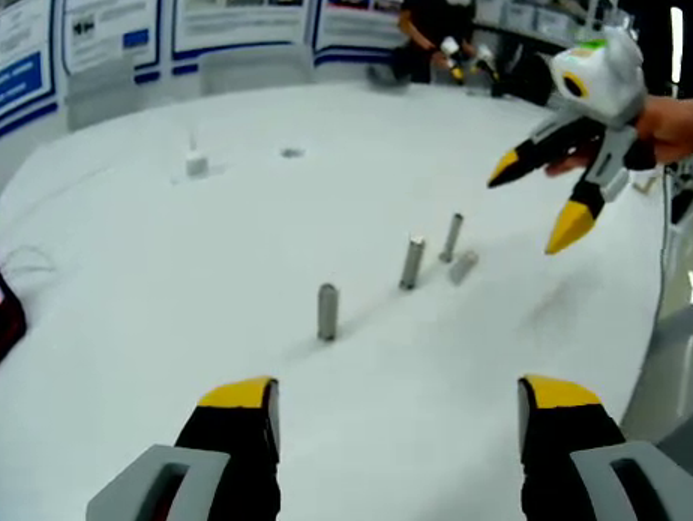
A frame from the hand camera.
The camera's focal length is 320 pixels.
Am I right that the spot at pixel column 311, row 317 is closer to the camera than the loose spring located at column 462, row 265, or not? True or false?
true
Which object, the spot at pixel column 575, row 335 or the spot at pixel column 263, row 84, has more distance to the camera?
the spot at pixel column 263, row 84
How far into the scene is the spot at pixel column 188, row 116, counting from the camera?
about 698 mm
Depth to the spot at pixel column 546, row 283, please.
about 322 mm
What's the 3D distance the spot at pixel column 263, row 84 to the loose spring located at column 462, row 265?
about 975 mm
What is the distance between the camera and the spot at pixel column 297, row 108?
about 766 mm
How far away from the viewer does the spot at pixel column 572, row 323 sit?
about 274 mm
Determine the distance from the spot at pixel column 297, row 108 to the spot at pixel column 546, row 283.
about 718 mm
